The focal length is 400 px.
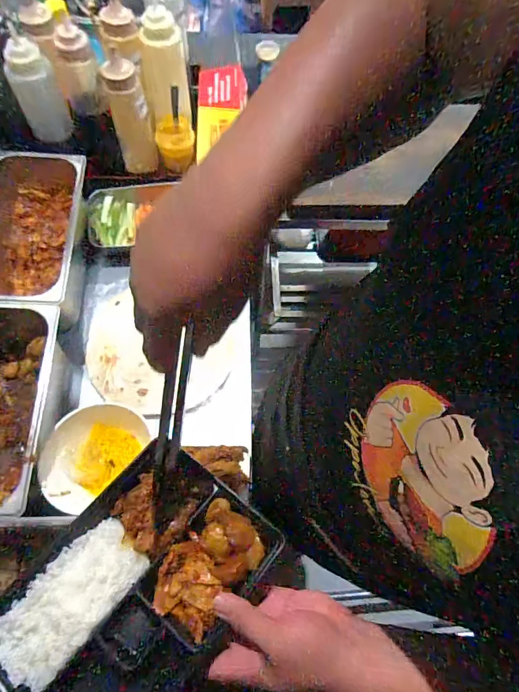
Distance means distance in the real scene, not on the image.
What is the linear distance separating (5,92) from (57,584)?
0.79 m

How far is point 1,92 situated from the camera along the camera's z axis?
712 mm

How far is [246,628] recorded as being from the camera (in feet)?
1.07

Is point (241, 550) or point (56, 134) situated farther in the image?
point (56, 134)

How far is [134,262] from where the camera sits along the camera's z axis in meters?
0.35

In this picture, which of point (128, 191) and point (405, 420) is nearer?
point (405, 420)

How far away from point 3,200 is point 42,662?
764 millimetres

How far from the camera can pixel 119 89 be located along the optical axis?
2.451 ft

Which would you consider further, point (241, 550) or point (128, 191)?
point (128, 191)

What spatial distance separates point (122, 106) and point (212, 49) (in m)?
0.52

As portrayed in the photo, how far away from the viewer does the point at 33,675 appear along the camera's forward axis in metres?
0.33

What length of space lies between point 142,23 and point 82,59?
0.13 meters

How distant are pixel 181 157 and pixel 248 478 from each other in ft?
2.20

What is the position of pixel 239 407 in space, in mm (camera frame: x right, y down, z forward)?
(-37, 114, 696)

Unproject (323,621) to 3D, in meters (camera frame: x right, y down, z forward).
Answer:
(0.058, 0.254, 0.340)

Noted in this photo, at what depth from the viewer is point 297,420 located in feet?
1.45

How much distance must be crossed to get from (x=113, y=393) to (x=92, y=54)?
1.852ft

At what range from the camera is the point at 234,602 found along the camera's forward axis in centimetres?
34.4

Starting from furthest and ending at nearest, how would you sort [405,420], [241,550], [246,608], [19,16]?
[19,16]
[241,550]
[246,608]
[405,420]

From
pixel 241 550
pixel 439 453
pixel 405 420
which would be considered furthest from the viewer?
pixel 241 550

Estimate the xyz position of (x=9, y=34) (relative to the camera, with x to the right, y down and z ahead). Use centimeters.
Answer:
(-40.5, -49.6, 68.1)

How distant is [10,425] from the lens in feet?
2.13

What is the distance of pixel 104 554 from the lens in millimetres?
387
